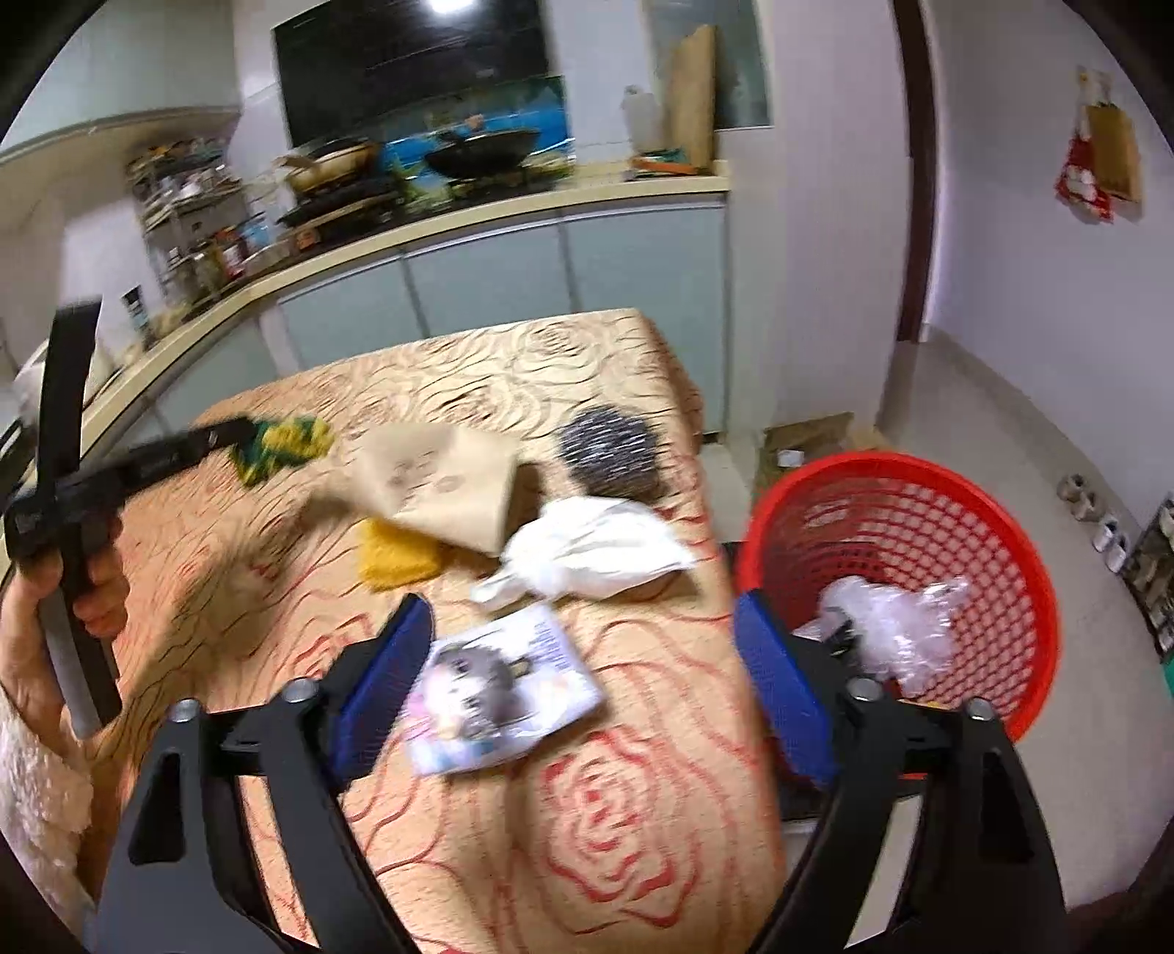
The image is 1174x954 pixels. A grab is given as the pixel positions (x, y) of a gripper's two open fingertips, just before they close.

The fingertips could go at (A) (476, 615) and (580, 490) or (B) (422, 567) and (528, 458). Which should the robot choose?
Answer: B

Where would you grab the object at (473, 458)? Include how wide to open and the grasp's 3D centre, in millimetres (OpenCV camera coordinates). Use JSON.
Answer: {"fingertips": [[437, 575], [538, 465]], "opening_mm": 89, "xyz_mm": [-49, 18, 237]}

